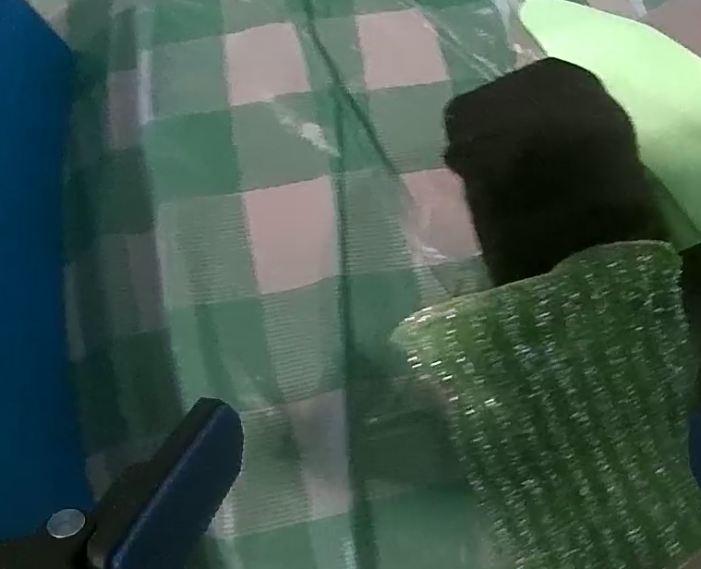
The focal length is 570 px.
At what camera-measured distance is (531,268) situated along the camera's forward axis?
14.8cm

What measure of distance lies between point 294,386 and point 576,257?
0.293ft

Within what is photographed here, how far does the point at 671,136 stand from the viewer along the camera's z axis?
146 mm

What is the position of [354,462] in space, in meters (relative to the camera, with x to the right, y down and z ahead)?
(0.000, 0.052, 0.162)

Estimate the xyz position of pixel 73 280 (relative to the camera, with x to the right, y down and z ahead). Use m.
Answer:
(-0.105, 0.000, 0.196)

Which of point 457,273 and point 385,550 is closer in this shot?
point 385,550

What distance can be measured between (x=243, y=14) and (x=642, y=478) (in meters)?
0.216

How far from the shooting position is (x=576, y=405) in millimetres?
141

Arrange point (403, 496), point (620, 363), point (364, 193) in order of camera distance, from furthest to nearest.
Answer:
1. point (364, 193)
2. point (403, 496)
3. point (620, 363)

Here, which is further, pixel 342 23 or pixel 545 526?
pixel 342 23

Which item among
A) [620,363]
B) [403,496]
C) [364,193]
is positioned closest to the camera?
[620,363]

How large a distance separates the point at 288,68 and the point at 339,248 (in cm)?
7.2

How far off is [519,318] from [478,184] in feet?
0.129

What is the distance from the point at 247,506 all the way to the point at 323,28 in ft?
0.556

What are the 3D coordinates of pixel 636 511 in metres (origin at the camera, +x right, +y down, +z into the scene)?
(0.081, 0.069, 0.142)

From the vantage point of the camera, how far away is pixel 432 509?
0.159 m

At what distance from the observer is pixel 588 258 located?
5.30 inches

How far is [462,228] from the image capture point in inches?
7.18

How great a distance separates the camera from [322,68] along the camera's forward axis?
198 mm

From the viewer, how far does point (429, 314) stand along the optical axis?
0.152m

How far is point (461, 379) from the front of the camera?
15.0 centimetres
